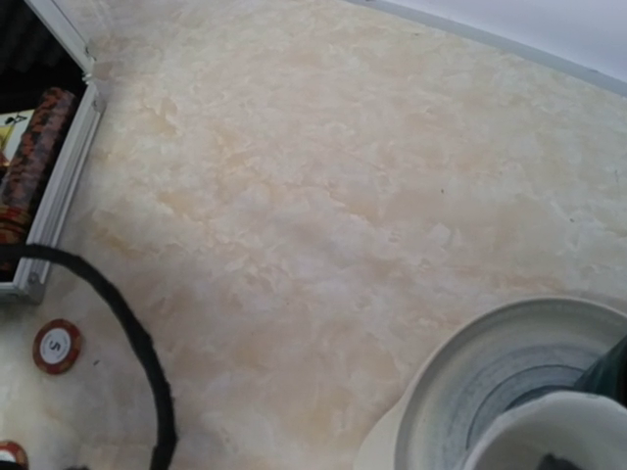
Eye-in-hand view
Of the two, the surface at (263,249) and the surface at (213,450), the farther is the surface at (263,249).
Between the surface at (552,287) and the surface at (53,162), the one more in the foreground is the surface at (552,287).
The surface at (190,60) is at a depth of 46.3 cm.
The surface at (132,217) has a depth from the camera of 37.7 cm.
